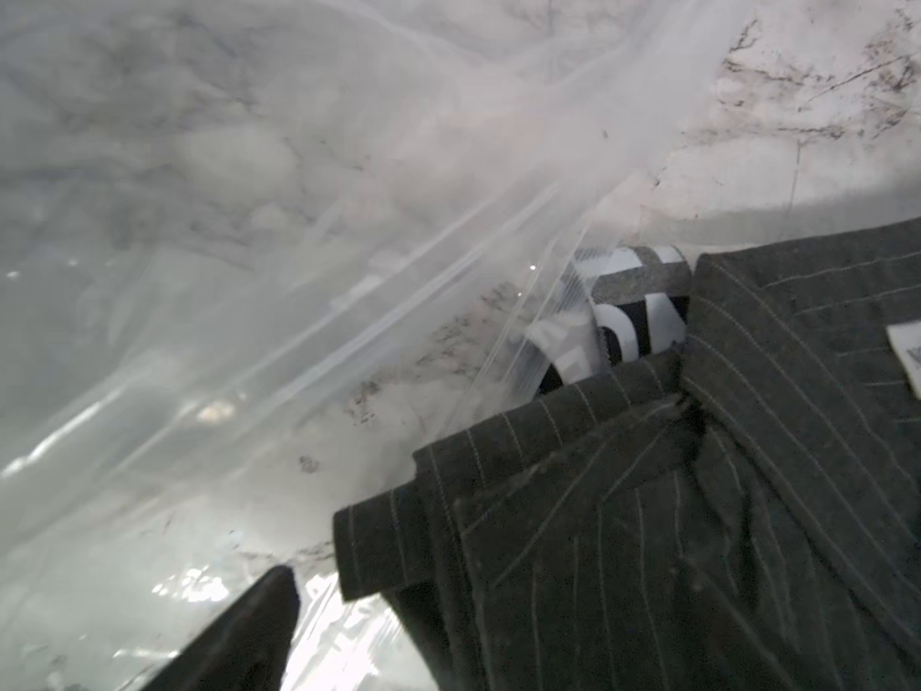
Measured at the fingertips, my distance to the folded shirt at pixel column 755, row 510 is 3.2 inches.
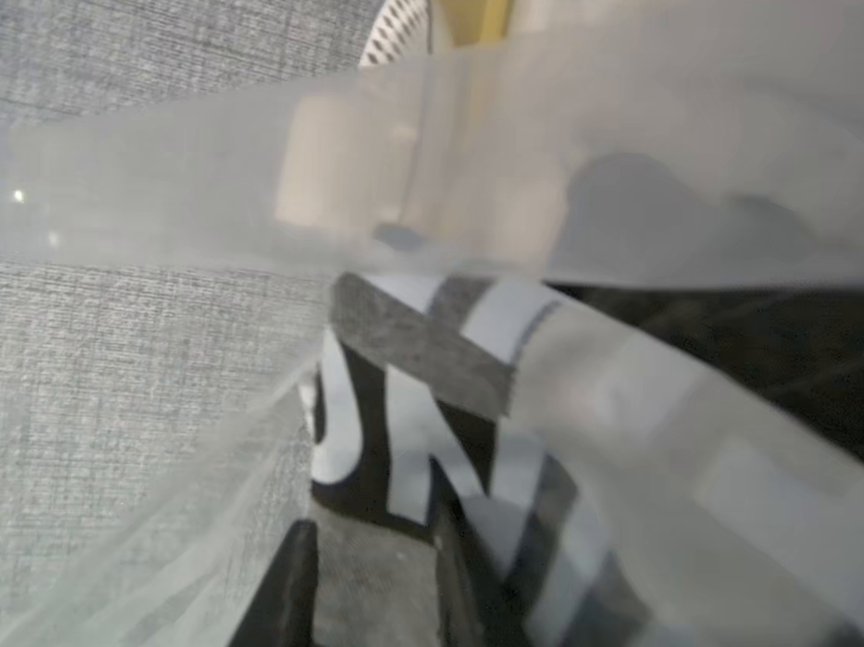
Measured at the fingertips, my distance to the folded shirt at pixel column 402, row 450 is 0.7 inches.
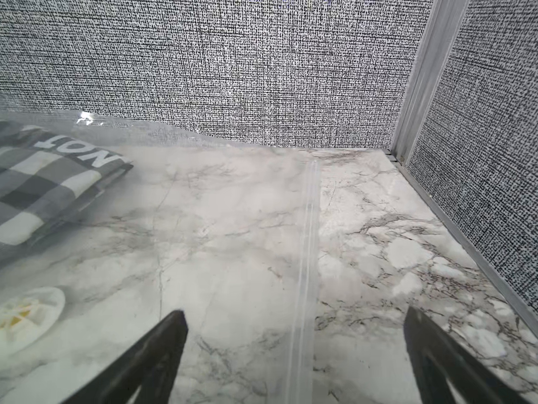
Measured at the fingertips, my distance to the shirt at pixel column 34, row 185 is 13.1 inches.
